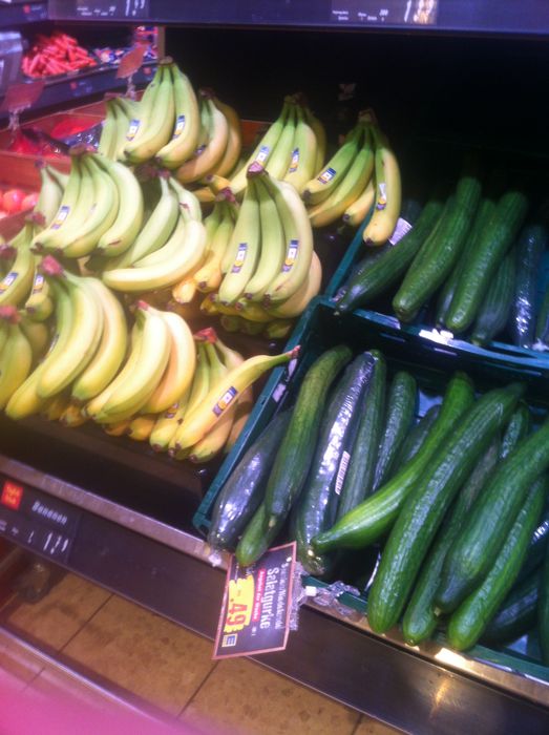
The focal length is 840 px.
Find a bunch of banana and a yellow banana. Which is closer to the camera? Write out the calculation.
Bunch of banana: pixel (358, 184), depth: about 133.6 cm
Yellow banana: pixel (78, 333), depth: about 115.4 cm
Depths: 115.4 < 133.6
Closer to the camera: yellow banana
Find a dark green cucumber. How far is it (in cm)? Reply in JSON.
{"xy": [433, 505], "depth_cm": 95.9}
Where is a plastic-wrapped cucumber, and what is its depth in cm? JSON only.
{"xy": [330, 462], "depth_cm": 105.3}
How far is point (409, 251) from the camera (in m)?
1.237
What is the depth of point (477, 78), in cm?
137.9
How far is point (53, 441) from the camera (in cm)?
123.0
